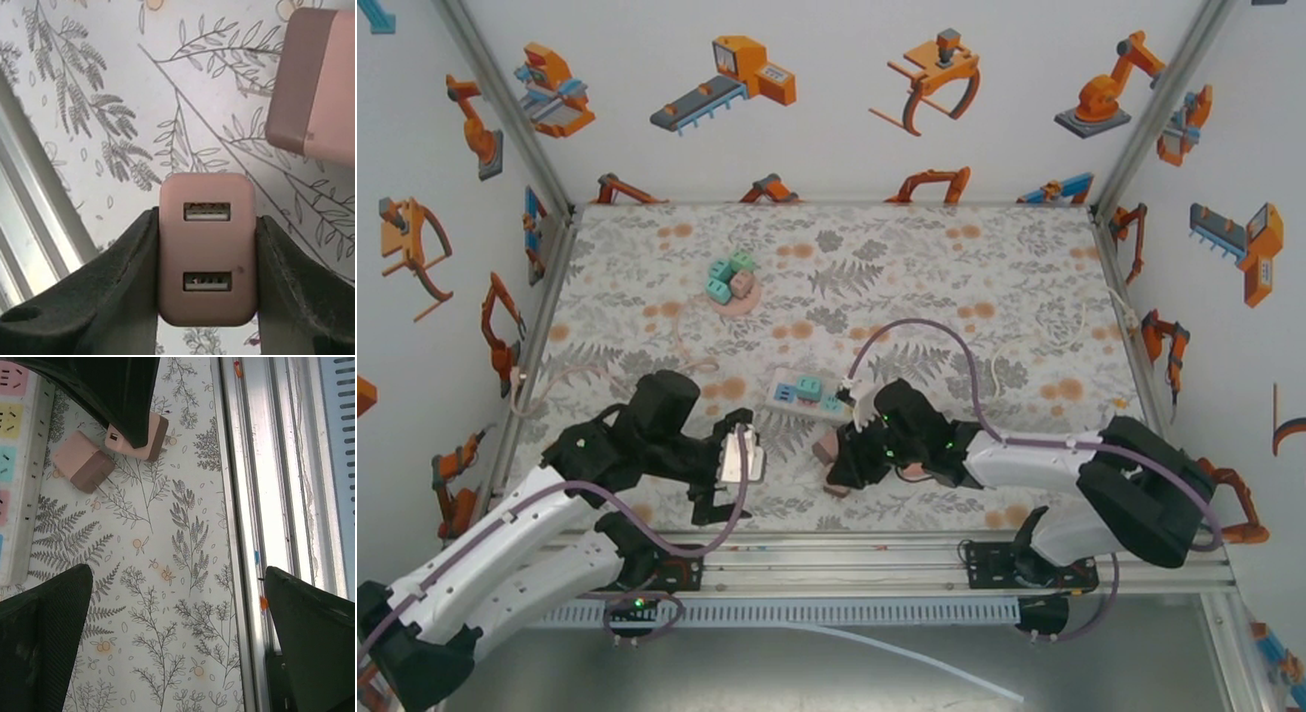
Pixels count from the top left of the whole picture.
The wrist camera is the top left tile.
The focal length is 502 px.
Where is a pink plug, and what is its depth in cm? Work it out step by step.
Location: (206, 267)
Edge pixels: (208, 173), (208, 326)
Size in pixels = 326 - 173 = 153 px
True size ≈ 3.9 cm
Distance from the camera = focal length * true size / size in pixels = 502 * 3.9 / 153 = 12.8 cm
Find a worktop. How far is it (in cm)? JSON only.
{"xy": [187, 23], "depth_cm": 18.9}
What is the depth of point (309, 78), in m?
0.14
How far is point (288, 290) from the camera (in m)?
0.09
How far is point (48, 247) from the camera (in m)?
0.24
